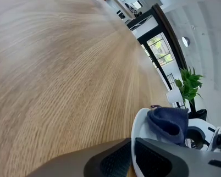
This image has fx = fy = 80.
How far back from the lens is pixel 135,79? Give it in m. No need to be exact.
0.20 metres
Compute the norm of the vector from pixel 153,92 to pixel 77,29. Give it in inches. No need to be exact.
11 inches
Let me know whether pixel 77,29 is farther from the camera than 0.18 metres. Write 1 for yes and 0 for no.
0
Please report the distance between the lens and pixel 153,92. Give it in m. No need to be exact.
0.27 metres
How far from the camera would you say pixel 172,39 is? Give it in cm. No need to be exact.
47 centimetres
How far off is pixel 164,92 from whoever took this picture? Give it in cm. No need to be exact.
44 centimetres
